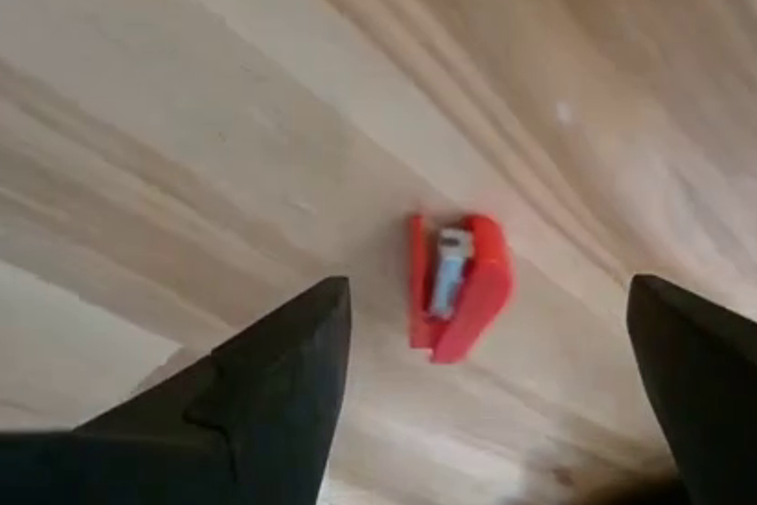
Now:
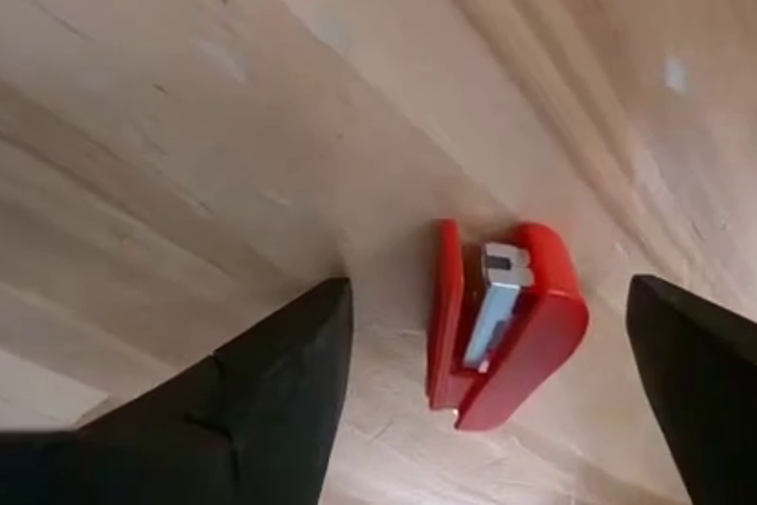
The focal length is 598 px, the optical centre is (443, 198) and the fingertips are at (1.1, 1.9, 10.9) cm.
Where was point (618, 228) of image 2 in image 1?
[539, 217]
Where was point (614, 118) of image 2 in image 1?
[527, 145]
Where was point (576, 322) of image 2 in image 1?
[505, 281]
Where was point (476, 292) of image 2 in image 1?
[436, 263]
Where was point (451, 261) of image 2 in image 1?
[419, 241]
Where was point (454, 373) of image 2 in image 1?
[425, 321]
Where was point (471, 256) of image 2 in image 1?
[432, 237]
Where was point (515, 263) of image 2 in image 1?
[462, 241]
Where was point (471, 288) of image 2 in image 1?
[433, 260]
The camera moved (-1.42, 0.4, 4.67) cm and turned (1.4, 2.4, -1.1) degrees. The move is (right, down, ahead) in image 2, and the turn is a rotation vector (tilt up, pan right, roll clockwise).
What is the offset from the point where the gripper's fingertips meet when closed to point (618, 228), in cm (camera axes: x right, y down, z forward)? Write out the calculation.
In image 1: (539, 217)
Lens distortion: small
Corrected for the turn = (539, 217) rotated by (-1.4, -2.4, 1.1) degrees = (513, 233)
Shift in x = 513 - 618 = -105 px
Pixels from centre = 513 - 443 = 70 px
Depth = (focal length × move right - pixels from centre × move ahead) / shift = (598 × (-1.42) - 70 × 4.67) / (-105) = (-849.16 - 326.9) / (-105) = -1176.06 / (-105) = 11.2 cm
Right of the camera = (x - centre x) × depth / focal length = (618 - 443) × 11.2 / 598 = 3.3 cm
Down from the camera = (y - centre y) × depth / focal length = (228 - 198) × 11.2 / 598 = 0.6 cm
Offset = (right, down, depth) - fingertips = (3.3, 0.6, 11.2) - (1.1, 1.9, 10.9) = (2.2, -1.3, 0.3) cm
Would the fingertips close on that exact spot? maybe
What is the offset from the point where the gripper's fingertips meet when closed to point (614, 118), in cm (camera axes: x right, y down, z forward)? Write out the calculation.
In image 1: (527, 145)
Lens distortion: small
Corrected for the turn = (527, 145) rotated by (-1.4, -2.4, 1.1) degrees = (502, 161)
Shift in x = 502 - 614 = -112 px
Pixels from centre = 502 - 443 = 59 px
Depth = (focal length × move right - pixels from centre × move ahead) / shift = (598 × (-1.42) - 59 × 4.67) / (-112) = (-849.16 - 275.53) / (-112) = -1124.69 / (-112) = 10.0 cm
Right of the camera = (x - centre x) × depth / focal length = (614 - 443) × 10.0 / 598 = 2.9 cm
Down from the camera = (y - centre y) × depth / focal length = (118 - 198) × 10.0 / 598 = -1.3 cm
Offset = (right, down, depth) - fingertips = (2.9, -1.3, 10.0) - (1.1, 1.9, 10.9) = (1.8, -3.2, -0.9) cm
Would the fingertips close on that exact spot? no
